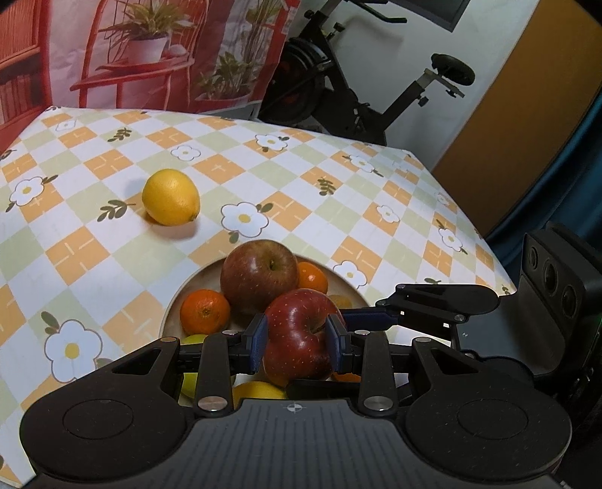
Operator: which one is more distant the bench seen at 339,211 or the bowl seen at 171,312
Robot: The bench is further away.
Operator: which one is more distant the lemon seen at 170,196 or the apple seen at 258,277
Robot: The lemon is further away.
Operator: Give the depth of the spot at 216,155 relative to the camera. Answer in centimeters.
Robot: 38.5 centimeters from the camera.
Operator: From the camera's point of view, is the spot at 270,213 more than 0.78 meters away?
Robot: No
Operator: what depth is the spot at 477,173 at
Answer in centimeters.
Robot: The spot at 477,173 sits about 78.2 centimeters away.
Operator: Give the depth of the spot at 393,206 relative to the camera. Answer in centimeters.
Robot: Roughly 45.3 centimeters from the viewpoint.
